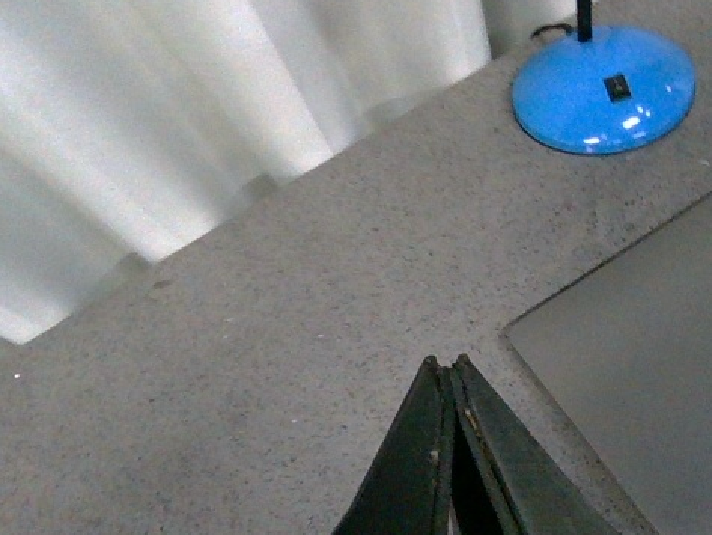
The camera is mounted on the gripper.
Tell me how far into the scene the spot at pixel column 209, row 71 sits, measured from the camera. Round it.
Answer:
Around 17 inches.
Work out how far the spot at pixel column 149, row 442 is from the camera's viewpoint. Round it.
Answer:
Somewhere near 17 inches.
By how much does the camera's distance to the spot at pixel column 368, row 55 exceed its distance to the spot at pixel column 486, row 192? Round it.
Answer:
I'd say 3 inches.
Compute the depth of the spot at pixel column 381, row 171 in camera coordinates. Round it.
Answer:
Around 20 inches.
